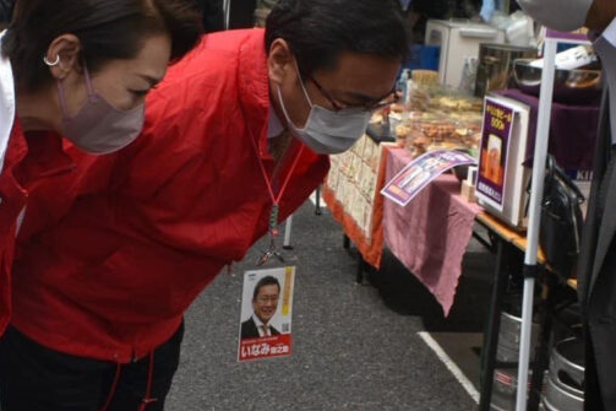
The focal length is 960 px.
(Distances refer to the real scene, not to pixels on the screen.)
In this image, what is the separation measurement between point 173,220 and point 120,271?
16cm

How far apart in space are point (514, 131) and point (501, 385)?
1.03 m

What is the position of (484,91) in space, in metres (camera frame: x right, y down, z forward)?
(1.03, -0.68, 5.76)

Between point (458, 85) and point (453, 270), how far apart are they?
2149mm

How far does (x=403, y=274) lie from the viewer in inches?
235

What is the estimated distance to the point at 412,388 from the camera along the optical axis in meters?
4.38

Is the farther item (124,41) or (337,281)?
(337,281)

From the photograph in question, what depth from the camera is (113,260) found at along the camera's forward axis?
193cm

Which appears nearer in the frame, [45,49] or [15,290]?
[45,49]

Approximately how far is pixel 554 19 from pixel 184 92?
723mm

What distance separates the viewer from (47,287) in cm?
195

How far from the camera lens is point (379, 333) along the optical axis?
4.96 metres

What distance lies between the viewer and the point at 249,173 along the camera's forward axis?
1967 mm

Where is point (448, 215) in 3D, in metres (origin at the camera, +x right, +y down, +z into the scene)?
(0.61, 0.04, 4.31)

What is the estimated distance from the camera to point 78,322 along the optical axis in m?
1.96

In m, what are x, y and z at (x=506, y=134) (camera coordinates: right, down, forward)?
(0.74, -0.27, 3.68)

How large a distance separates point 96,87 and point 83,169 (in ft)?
0.99

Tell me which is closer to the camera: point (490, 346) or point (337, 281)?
point (490, 346)

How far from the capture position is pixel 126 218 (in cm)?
192

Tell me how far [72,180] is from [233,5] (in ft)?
31.5

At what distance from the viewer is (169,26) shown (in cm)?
160

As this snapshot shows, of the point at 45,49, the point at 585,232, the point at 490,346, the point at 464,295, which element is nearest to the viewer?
the point at 45,49

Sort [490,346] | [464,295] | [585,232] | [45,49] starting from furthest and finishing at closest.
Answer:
[464,295] > [490,346] > [585,232] > [45,49]
